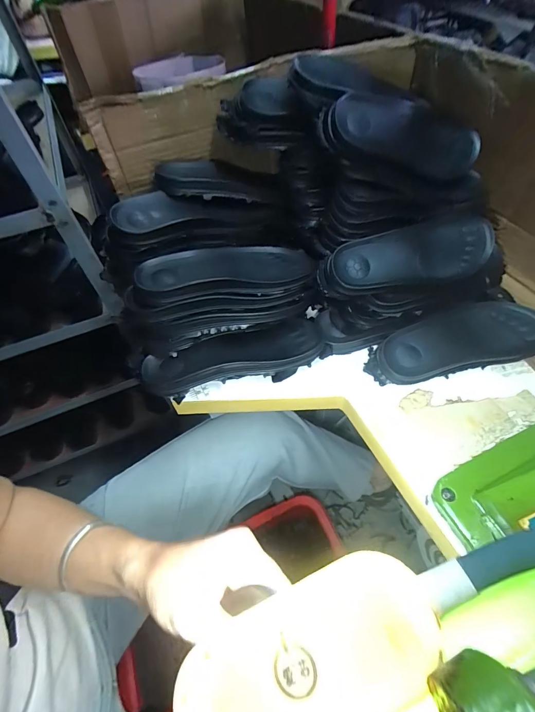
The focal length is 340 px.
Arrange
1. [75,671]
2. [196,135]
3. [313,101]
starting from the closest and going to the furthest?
1. [75,671]
2. [313,101]
3. [196,135]

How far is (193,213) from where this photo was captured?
0.46 metres

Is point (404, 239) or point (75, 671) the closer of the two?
point (75, 671)

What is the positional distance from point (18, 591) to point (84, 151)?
1.21m

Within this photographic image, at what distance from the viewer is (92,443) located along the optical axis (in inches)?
43.10

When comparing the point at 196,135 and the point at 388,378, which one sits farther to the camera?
the point at 196,135

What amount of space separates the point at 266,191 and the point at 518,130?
1.161ft

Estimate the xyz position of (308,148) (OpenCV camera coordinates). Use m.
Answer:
(0.058, -0.294, 0.486)

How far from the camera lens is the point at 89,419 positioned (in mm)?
1081

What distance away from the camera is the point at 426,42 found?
19.60 inches

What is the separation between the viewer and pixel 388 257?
459 mm

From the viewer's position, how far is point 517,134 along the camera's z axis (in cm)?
47.6

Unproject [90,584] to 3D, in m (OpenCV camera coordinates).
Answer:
(-0.141, 0.182, 0.274)

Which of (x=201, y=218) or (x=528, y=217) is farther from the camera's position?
(x=528, y=217)

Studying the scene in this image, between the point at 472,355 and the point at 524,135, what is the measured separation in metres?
0.31

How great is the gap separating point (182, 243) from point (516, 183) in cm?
49.2

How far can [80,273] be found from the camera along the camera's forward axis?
0.66 metres

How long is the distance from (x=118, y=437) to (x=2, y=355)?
1.598 feet

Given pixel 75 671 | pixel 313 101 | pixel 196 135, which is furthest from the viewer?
pixel 196 135

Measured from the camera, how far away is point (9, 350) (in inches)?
27.65

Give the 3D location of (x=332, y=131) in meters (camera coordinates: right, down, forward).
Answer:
(0.080, -0.275, 0.422)

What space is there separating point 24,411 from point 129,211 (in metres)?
0.71

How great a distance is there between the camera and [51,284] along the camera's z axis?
0.67 m
